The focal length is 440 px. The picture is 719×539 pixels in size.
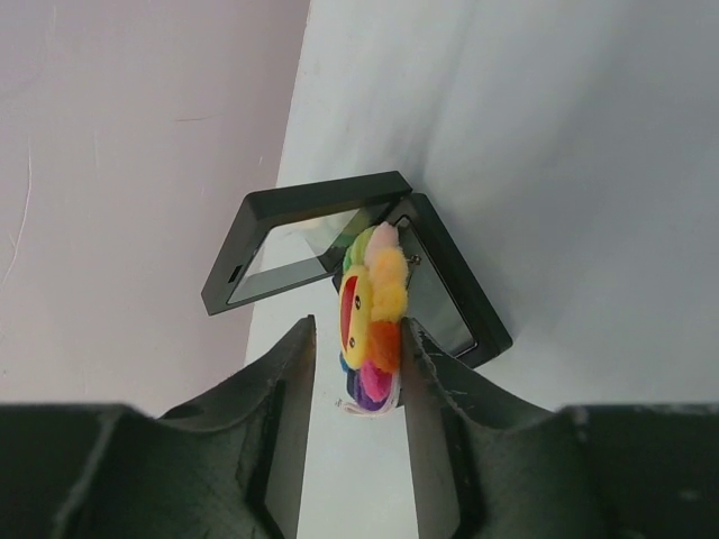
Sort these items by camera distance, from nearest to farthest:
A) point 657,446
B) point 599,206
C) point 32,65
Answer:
point 657,446, point 599,206, point 32,65

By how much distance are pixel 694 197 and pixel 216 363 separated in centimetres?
36.7

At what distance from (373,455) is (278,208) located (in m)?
0.15

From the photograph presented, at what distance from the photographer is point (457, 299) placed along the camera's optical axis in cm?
16.2

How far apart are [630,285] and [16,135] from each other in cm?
27.1

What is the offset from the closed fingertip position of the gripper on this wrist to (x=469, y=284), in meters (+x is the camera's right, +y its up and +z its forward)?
(0.040, 0.013, 0.011)

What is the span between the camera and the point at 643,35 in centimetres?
11.0

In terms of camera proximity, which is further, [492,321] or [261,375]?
[492,321]

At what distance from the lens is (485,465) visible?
52 millimetres

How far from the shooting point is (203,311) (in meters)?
0.36

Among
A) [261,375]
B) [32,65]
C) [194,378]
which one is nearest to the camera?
[261,375]

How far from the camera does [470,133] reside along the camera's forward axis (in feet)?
0.50

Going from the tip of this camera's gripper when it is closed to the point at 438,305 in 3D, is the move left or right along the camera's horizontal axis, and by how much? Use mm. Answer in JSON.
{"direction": "right", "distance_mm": 31}

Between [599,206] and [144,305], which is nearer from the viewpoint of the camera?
[599,206]

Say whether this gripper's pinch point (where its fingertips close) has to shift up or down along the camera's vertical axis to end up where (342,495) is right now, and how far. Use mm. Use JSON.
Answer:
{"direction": "down", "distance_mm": 115}

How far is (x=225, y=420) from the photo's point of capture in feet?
0.21

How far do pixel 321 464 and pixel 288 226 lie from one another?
18.4 cm

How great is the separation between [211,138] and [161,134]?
30 mm

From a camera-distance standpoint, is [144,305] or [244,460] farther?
[144,305]

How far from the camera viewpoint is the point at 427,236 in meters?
0.17

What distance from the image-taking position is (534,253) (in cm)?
14.3

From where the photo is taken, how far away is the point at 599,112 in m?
0.12

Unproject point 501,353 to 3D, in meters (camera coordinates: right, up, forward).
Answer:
(0.049, -0.029, 0.156)

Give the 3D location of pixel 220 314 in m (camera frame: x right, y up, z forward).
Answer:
(-0.119, -0.035, 0.366)

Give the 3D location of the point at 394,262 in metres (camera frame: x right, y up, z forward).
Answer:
(0.011, 0.004, 0.157)

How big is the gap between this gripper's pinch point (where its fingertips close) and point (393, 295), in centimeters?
1.6

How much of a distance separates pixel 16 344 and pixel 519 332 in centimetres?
30.9
